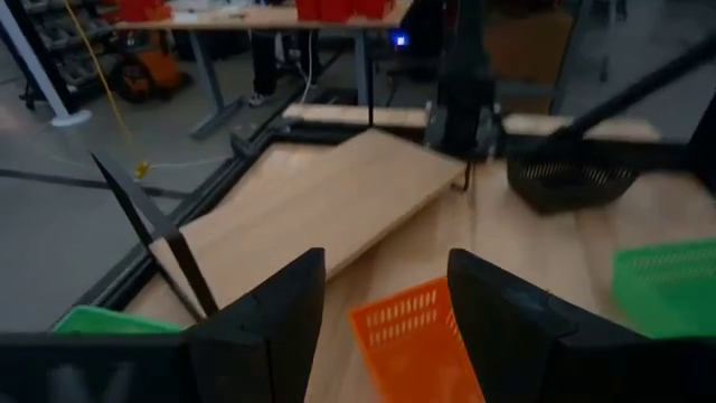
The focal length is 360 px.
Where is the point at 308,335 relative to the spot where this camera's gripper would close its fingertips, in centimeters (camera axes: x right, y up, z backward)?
(-2.2, -1.1, 2.7)

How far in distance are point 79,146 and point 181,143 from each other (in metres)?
0.824

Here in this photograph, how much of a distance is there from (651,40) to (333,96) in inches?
143.76

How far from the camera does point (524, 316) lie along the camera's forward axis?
0.223ft

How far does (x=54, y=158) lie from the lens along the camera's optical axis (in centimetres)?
259.5

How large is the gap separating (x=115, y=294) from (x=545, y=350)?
1.568 ft

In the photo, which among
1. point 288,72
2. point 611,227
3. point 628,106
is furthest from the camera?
point 288,72

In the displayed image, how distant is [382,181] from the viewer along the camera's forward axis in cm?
52.0

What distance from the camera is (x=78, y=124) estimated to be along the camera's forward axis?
3.039 m

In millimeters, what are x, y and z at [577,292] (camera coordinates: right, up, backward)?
(244, -98, -404)

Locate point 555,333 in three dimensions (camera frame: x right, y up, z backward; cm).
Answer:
(3.3, -2.1, -6.1)

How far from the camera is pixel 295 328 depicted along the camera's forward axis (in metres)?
0.073

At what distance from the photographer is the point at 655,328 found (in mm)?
330

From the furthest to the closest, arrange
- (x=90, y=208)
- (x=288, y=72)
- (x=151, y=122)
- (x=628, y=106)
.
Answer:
(x=288, y=72), (x=151, y=122), (x=90, y=208), (x=628, y=106)

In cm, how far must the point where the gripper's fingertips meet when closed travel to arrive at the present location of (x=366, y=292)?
31.9

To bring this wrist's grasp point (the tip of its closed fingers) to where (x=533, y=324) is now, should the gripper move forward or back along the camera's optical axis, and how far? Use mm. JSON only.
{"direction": "back", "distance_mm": 44}

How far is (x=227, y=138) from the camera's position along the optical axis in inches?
105.91

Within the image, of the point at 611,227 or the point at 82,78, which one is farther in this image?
the point at 82,78

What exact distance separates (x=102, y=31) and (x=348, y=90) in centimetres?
244.3

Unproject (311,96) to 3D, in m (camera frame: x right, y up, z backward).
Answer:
(-0.391, 0.868, -2.895)

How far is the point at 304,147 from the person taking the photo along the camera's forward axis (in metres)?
0.699

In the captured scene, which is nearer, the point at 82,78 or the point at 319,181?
the point at 319,181

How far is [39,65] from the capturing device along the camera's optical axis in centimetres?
291.7

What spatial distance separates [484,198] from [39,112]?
14.010 feet

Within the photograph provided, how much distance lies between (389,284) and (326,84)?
297.4cm

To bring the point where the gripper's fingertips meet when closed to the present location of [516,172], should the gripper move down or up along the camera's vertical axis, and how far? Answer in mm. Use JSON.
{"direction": "up", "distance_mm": 67}

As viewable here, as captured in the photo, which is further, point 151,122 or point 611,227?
point 151,122
